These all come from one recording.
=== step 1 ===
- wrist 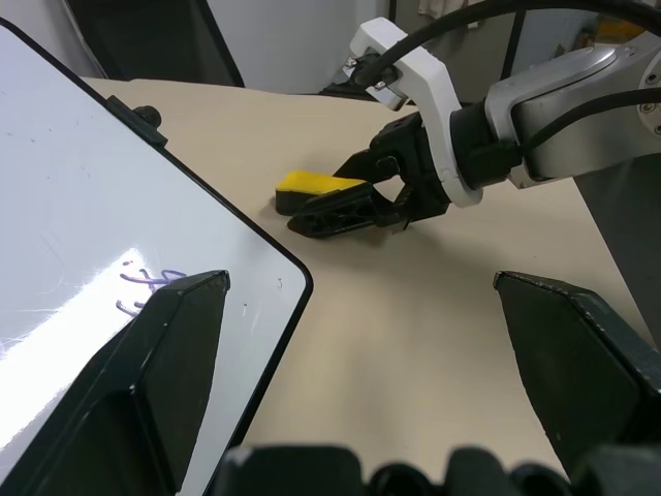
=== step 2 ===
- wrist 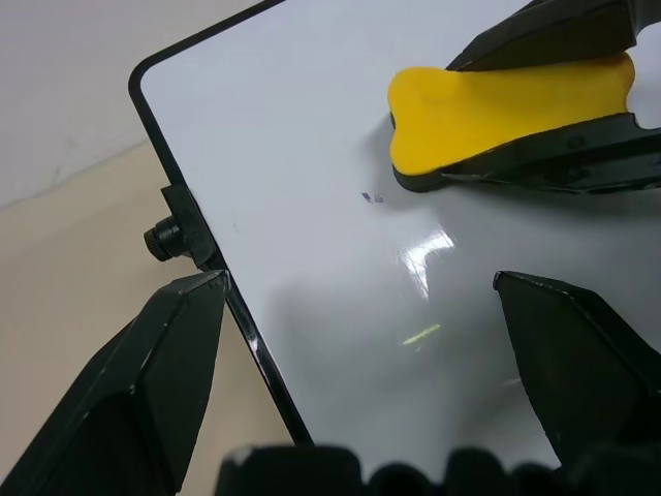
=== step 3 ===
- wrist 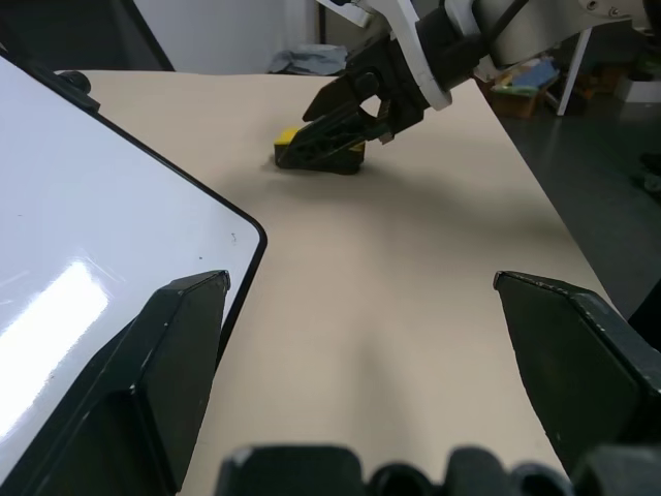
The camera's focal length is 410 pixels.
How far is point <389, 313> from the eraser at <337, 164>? The distance from point <389, 313> to the eraser at <337, 164> is 15.3 cm.
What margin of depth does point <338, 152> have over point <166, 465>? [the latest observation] The difference in camera distance, point <338, 152> minus point <166, 465>, is 24.9 cm.
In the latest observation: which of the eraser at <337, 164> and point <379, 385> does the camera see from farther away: Between the eraser at <337, 164> and point <379, 385>, the one lying at greater depth is the eraser at <337, 164>.
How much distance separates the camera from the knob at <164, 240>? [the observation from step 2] The depth of the knob at <164, 240> is 13.3 cm.
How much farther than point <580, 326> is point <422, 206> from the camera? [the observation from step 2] Taking point <580, 326> as the reference, point <422, 206> is farther away by 6.2 cm.
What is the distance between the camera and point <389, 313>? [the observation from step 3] Point <389, 313> is at a depth of 21.1 cm.
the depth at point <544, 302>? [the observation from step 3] By my estimate, point <544, 302> is 8.1 cm from the camera.
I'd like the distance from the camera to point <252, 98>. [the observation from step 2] Relative to the camera, point <252, 98> sits at a depth of 15.0 cm.
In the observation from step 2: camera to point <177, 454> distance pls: The estimated depth of point <177, 454> from the camera is 7.0 cm.
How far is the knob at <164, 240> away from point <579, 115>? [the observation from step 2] The distance from the knob at <164, 240> to point <579, 115> is 13.3 cm.
